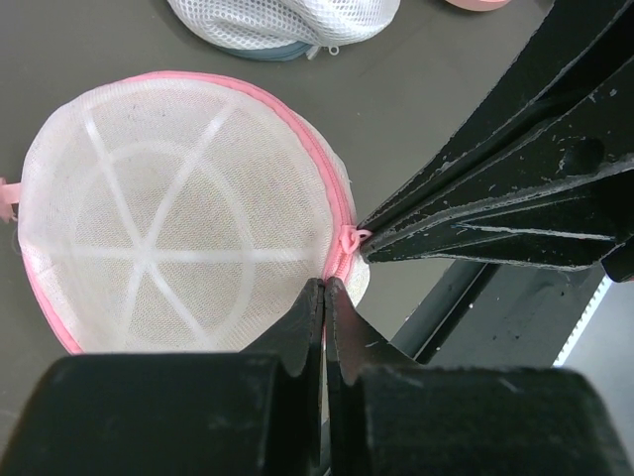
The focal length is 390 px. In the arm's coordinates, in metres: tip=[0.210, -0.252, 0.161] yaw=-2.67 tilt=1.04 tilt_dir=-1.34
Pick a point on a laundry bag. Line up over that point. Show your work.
Laundry bag: pixel (169, 228)
Spot straight below the gripper: (253, 287)
Offset right in the picture ≈ -0.058 m
Offset up in the picture ≈ 0.024 m
Picture right, in the arm's axes = (cos(yaw), sin(yaw)) = (cos(-2.67), sin(-2.67)) = (-0.891, -0.454)
Picture up, in the arm's axes = (-sin(yaw), cos(yaw)) = (0.454, -0.891)
Move = offset right × picture right + offset up × picture up = -0.058 × (-0.891, -0.454) + 0.024 × (0.454, -0.891) = (0.063, 0.005) m
New position = tip + move = (0.210, -0.252) + (0.063, 0.005) = (0.273, -0.247) m
Distance to move = √(0.063² + 0.005²) = 0.063 m
Lined up to begin with (within 0.02 m)? 0.063 ≥ 0.02, so no
